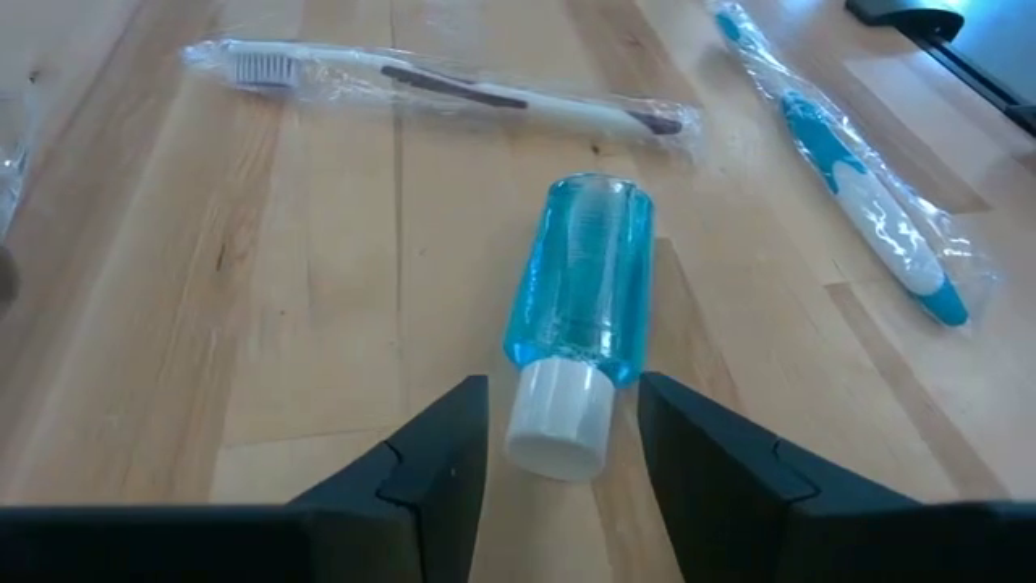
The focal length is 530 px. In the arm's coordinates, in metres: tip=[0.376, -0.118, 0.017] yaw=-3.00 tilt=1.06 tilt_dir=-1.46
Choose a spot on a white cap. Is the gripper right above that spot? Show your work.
White cap: at (557, 425)
Going straight down, the gripper lands at: (567, 400)
Gap right in the image: about -0.002 m
Gap up in the image: about -0.006 m
Image right, in the arm's axes = (cos(yaw), sin(yaw)) = (cos(-3.00), sin(-3.00)) = (-0.990, -0.141)
Image up, in the arm's axes = (-sin(yaw), cos(yaw)) = (0.141, -0.990)
Move = gap right * image right + gap up * image up = -0.002 * (-0.990, -0.141) + (-0.006) * (0.141, -0.990) = (0.001, 0.006) m
New position = tip + move = (0.376, -0.118) + (0.001, 0.006) = (0.377, -0.112) m
Distance to move = sqrt(0.001^2 + 0.006^2) = 0.006 m
Lined up (within 0.02 m)? 0.006 < 0.02, so yes
